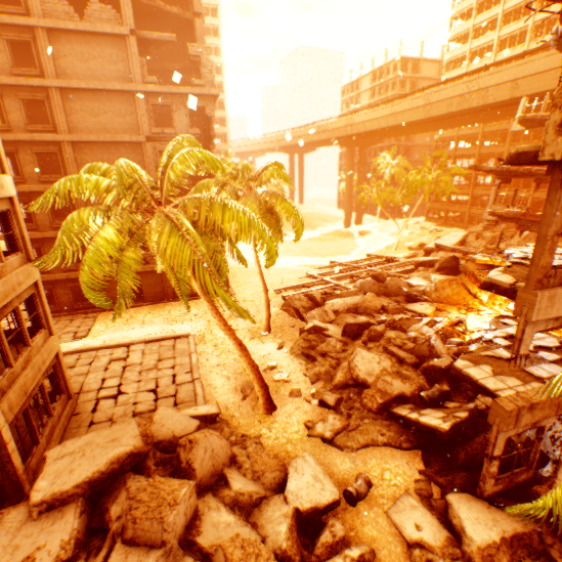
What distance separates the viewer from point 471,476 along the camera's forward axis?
9878 mm

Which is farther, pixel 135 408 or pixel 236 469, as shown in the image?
pixel 135 408

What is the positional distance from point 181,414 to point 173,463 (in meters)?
2.18

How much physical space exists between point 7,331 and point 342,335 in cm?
1485

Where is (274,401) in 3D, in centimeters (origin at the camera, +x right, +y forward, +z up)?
(-25, 1412, -531)

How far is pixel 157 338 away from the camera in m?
19.7

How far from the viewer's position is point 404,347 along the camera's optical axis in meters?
15.7

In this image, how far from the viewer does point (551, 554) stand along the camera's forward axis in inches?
294

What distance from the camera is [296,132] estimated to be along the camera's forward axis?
7430 cm

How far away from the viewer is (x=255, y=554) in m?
6.82

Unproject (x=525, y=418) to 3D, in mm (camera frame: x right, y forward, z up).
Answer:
(6169, 7982, -3469)

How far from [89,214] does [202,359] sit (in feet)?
30.7

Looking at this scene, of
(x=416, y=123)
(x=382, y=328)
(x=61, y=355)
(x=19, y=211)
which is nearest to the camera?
(x=19, y=211)

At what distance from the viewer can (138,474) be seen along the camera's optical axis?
8.60 meters

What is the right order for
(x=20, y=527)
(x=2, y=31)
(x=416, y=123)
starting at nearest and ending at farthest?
(x=20, y=527)
(x=2, y=31)
(x=416, y=123)

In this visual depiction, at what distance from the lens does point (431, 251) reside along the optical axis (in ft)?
111

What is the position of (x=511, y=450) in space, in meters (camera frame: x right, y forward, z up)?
(6.83, 9.36, -5.05)

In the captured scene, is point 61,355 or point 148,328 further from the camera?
point 148,328

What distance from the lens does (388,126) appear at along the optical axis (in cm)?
4884

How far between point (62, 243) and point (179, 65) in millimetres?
23443

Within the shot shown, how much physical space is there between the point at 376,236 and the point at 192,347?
51.7 metres

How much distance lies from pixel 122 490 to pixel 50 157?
32772 mm

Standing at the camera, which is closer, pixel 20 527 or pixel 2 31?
pixel 20 527
